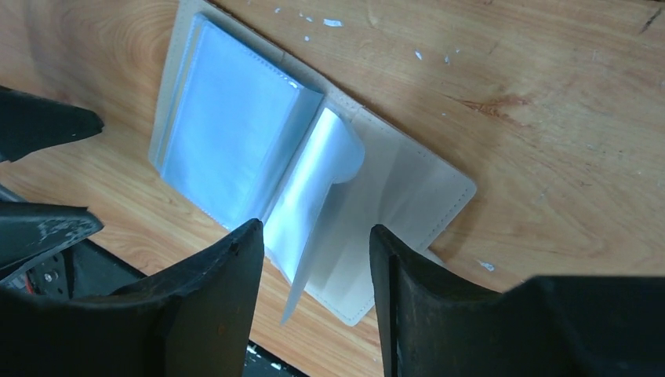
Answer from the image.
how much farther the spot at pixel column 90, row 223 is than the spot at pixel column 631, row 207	0.030m
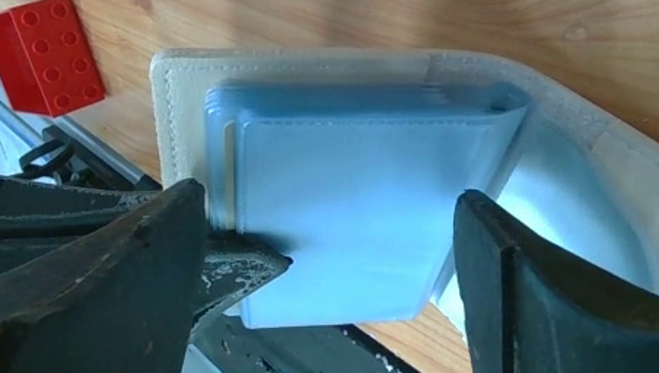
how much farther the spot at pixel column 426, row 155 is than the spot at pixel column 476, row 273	0.020m
